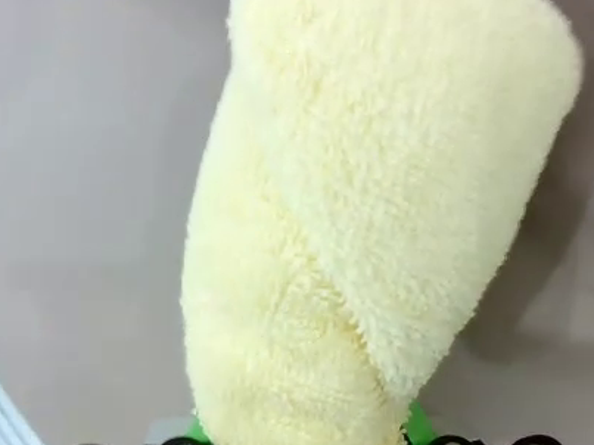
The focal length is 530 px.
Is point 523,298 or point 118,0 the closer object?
point 523,298

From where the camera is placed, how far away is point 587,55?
0.464ft

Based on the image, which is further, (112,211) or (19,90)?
(19,90)

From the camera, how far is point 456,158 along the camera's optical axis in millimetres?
89

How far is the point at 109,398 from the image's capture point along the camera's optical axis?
0.224m

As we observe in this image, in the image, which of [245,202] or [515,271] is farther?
[515,271]

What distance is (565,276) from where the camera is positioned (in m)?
0.145

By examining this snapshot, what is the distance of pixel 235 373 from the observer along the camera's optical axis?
0.344 feet

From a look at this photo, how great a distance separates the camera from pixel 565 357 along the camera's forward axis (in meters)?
0.144

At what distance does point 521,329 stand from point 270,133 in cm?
10.2

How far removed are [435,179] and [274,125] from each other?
0.098 feet

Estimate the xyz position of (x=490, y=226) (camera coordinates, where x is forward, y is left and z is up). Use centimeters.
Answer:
(9.4, -3.5, 0.0)

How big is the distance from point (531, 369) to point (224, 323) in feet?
0.325

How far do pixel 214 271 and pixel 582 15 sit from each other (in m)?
0.133

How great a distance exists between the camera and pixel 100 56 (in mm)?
225

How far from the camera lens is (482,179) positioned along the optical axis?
0.091 meters

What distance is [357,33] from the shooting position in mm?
89

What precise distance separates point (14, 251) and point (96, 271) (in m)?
0.066

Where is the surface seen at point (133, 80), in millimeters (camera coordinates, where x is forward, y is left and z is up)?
(216, 70, 61)

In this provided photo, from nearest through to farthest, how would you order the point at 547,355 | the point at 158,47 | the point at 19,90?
the point at 547,355
the point at 158,47
the point at 19,90

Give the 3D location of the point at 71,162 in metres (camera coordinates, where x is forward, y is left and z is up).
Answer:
(0.233, 0.104, 0.028)

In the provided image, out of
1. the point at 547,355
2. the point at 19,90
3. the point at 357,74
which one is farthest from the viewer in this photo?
the point at 19,90

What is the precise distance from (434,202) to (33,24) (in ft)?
0.823
